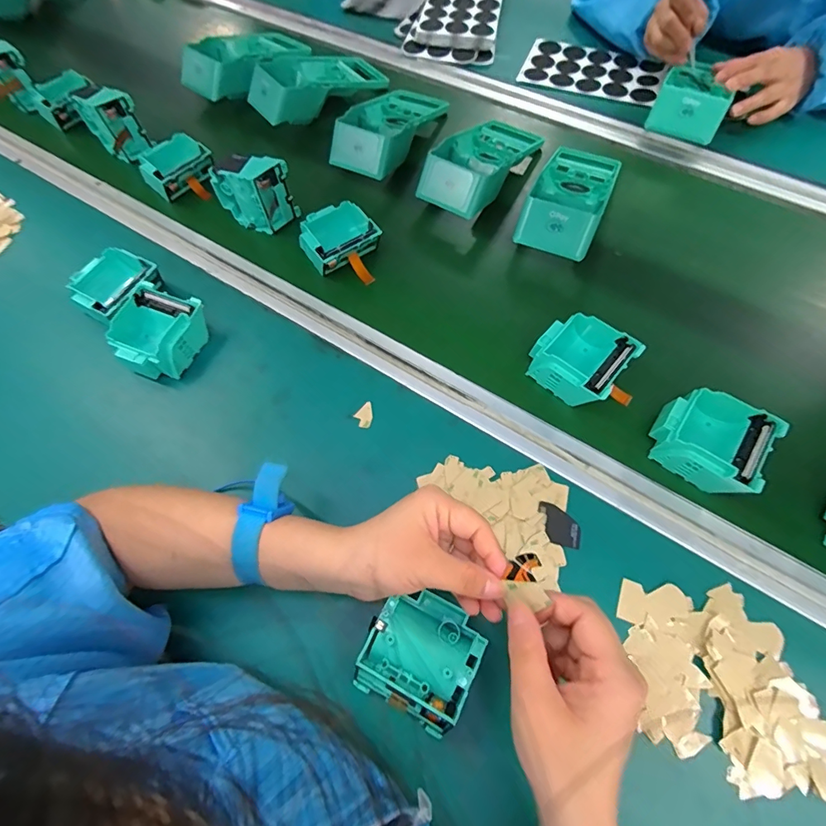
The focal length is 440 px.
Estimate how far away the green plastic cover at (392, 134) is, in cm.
56.5
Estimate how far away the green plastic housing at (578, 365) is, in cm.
41.2
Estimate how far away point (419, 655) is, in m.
0.29
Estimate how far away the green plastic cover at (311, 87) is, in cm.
60.7
